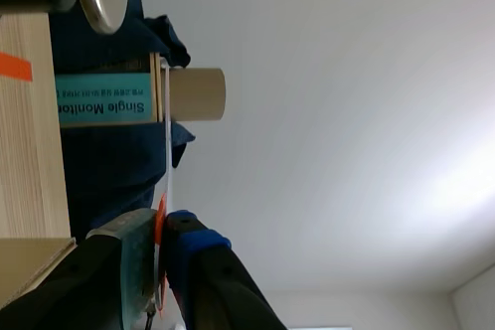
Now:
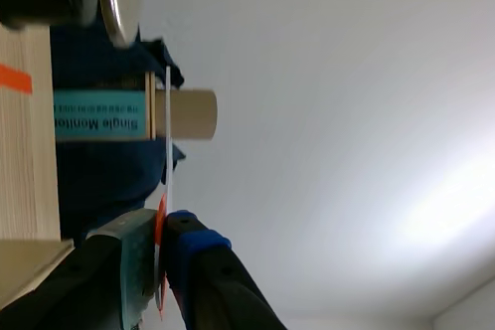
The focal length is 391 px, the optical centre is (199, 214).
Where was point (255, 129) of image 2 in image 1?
[267, 106]
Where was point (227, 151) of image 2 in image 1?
[238, 129]
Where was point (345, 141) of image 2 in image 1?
[360, 115]
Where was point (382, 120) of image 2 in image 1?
[398, 92]
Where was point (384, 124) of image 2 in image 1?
[401, 96]
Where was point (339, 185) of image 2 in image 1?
[354, 160]
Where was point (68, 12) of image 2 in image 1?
out of view
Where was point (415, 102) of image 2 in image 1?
[435, 71]
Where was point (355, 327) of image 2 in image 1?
[371, 303]
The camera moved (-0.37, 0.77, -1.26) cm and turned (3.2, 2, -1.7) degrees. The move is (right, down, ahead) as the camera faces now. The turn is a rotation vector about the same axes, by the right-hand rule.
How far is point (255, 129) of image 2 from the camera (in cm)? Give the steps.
In image 1: (267, 106)
Lens distortion: small
Without the rotation = (267, 106) rotated by (-3.2, -2, 1.7) degrees = (255, 132)
Shift in y = 132 − 129 = 3 px, too small to triangulate
Estimated depth ≈ 119.0 cm
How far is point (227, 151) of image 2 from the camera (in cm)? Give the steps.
In image 1: (238, 129)
Lens distortion: small
Without the rotation = (238, 129) rotated by (-3.2, -2, 1.7) degrees = (226, 153)
Shift in y = 153 − 151 = 2 px, too small to triangulate
Estimated depth ≈ 128.0 cm
